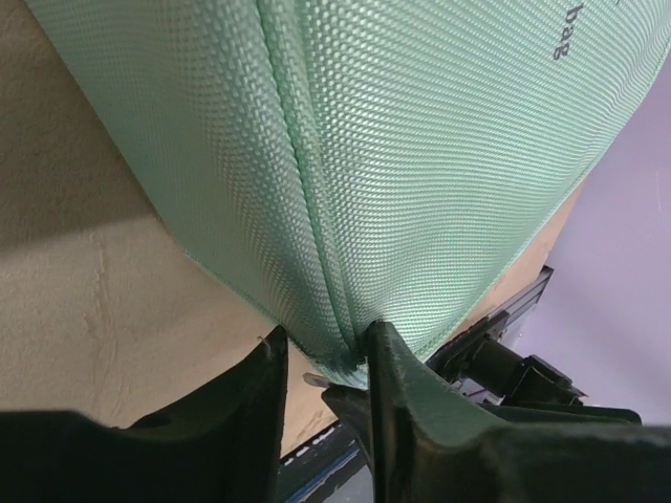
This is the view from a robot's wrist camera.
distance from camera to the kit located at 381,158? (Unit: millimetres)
approximately 105 millimetres
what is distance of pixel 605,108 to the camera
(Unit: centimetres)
approximately 17.8 centimetres
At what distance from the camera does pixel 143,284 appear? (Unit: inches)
approximately 6.9 inches
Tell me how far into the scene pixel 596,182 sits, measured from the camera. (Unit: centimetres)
approximately 71.8 centimetres
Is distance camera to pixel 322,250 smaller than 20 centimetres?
yes
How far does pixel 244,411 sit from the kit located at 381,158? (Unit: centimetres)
approximately 6.2 centimetres
